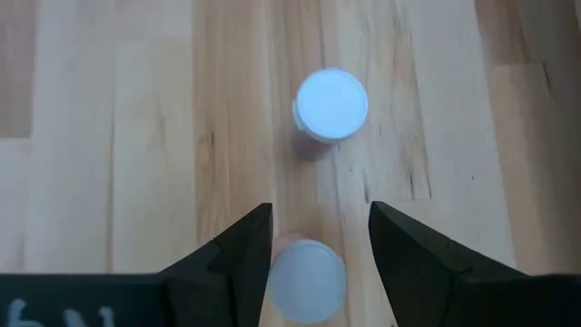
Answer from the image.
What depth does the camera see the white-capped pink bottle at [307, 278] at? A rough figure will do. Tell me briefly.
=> About 98 mm.
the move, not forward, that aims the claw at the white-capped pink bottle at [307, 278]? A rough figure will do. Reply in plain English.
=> 6 mm to the left and 14 mm down, then it's aligned.
